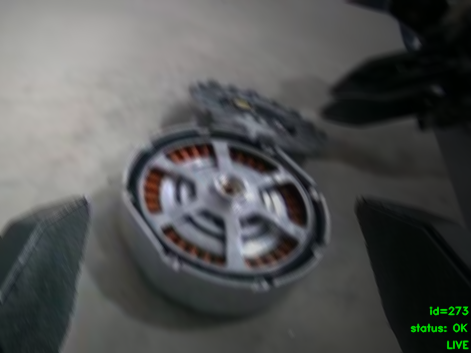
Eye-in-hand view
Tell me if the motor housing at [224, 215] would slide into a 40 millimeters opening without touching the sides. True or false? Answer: False
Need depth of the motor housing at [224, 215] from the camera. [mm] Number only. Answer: 162
